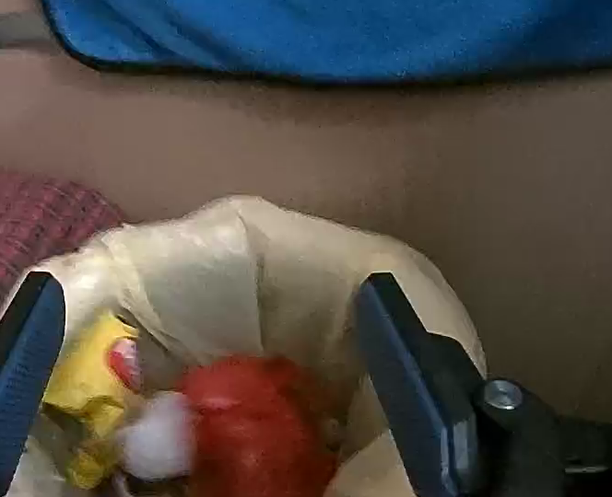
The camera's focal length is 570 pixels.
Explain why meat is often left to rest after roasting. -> Resting lets the juices settle back through the meat, so fewer run out when it is carved.
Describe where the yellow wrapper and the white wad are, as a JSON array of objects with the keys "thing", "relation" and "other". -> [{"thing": "yellow wrapper", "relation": "in", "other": "lined bin"}, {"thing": "white wad", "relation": "next to", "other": "red object"}]
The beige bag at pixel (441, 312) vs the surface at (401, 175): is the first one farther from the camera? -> No.
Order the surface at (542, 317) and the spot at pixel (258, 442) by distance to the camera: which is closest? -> The spot at pixel (258, 442).
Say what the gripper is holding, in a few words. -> Nothing; its jaws are open.
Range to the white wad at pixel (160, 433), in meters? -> 0.261 meters.
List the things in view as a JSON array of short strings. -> ["blue cloth with dark edging", "cream bin liner", "yellow wrapper", "white wad", "red object", "red checked fabric", "gripper jaws"]
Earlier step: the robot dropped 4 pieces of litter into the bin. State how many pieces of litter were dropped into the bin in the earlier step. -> The robot dropped 4 pieces of litter into the bin.
